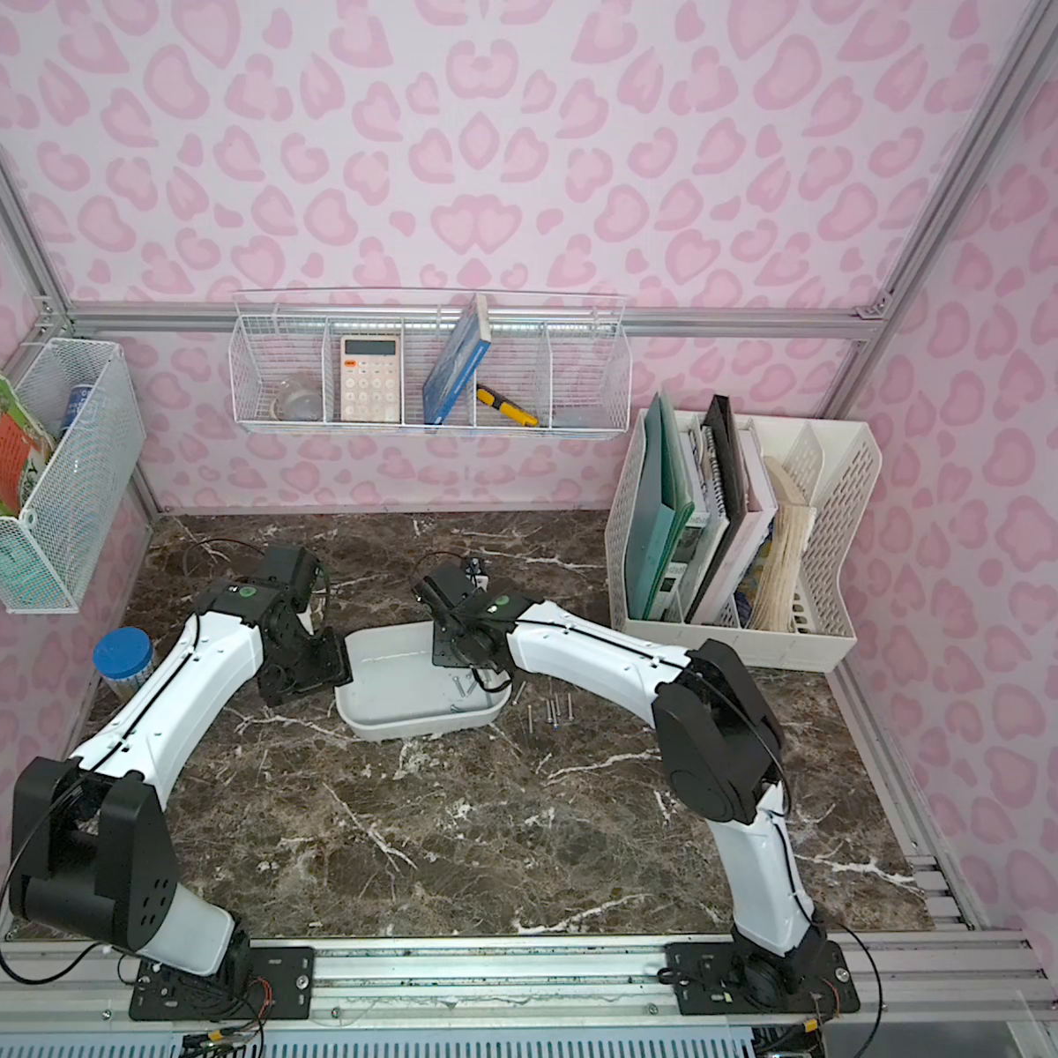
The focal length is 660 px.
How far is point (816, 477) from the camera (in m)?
0.94
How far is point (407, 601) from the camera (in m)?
1.10
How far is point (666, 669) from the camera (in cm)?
55.9
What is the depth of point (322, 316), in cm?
94.2
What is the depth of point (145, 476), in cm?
120.8
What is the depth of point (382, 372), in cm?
96.9
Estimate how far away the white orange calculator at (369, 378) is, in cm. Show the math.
Opposite edges: (369, 335), (369, 422)
Physical span ≈ 12.5 cm
Span in pixels = 422 - 335 = 87 px
Distance from the camera = focal length * physical span / span in pixels = 660 * 12.5 / 87 = 94.8 cm
